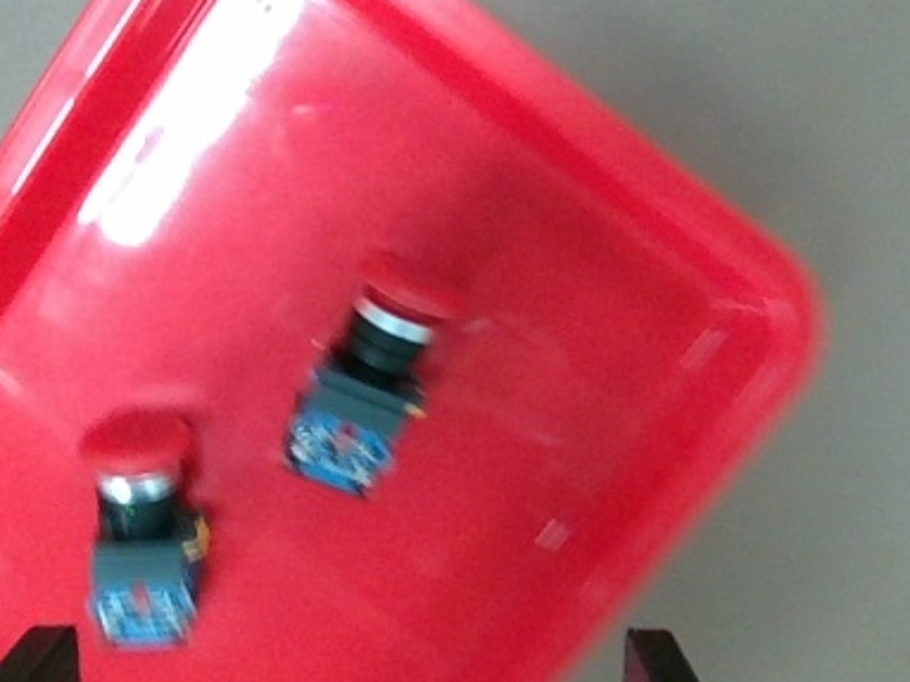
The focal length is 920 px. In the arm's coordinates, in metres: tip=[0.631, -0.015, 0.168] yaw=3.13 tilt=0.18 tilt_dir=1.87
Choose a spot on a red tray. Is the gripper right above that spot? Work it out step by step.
Red tray: pixel (597, 409)
Going straight down, the gripper lands at: (357, 377)
Gap right in the picture ≈ 0.087 m
Gap up in the picture ≈ -0.025 m
Picture right, in the arm's axes = (cos(yaw), sin(yaw)) = (cos(3.13), sin(3.13)) = (-1.000, 0.012)
Picture up, in the arm's axes = (-sin(yaw), cos(yaw)) = (-0.012, -1.000)
Move = gap right · picture right + gap up · picture up = 0.087 · (-1.000, 0.012) + (-0.025) · (-0.012, -1.000) = (-0.087, 0.026) m
New position = tip + move = (0.631, -0.015) + (-0.087, 0.026) = (0.544, 0.011) m
Distance to move = √((-0.087)² + 0.026²) = 0.091 m
Lined up (within 0.02 m)? 0.091 ≥ 0.02, so no
